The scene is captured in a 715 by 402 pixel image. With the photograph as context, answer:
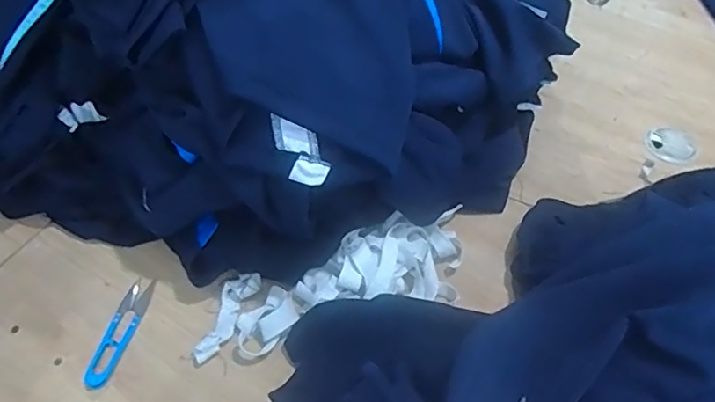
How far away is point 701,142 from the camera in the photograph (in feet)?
2.327

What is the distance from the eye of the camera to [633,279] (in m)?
0.435

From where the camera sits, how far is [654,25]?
0.858 meters

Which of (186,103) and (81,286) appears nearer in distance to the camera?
(186,103)

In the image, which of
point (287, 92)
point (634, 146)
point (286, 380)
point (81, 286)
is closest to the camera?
point (287, 92)

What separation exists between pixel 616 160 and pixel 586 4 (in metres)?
0.327

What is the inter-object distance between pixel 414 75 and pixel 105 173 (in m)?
0.348

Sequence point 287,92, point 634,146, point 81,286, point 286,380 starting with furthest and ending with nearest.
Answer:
point 634,146 > point 81,286 > point 286,380 > point 287,92

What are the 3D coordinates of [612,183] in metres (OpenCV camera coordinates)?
(0.320, -0.022, 0.683)

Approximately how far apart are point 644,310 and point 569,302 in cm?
5.4

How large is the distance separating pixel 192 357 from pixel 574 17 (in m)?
0.748

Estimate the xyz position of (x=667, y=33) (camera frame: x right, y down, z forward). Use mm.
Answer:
(482, -260, 847)

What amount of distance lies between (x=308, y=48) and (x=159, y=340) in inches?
13.15

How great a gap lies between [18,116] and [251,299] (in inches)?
12.36

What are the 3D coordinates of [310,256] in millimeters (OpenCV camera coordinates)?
(-49, 59, 582)

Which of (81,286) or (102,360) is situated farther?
(81,286)

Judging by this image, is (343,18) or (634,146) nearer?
(343,18)

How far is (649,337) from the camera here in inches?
16.19

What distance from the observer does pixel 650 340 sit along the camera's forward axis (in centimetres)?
41.0

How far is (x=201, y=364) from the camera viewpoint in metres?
0.550

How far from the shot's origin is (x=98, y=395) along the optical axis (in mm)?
537

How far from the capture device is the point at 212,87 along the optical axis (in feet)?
1.531

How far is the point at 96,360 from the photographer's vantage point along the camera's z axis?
1.809 ft
